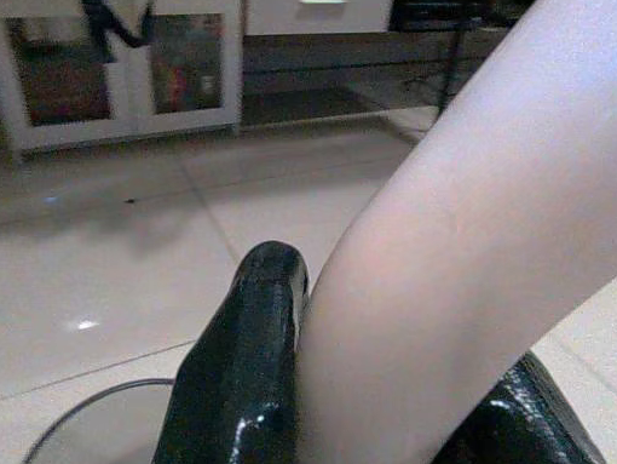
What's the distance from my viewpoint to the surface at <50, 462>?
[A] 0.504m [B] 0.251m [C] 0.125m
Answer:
A
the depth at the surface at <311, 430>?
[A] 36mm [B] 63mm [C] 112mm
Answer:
B
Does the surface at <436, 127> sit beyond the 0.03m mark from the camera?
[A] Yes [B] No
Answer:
A
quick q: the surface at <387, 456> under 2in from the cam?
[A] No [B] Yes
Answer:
A
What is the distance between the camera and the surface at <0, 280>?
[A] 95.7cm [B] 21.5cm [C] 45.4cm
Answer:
A
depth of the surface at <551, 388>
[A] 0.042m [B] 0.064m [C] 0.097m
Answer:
B
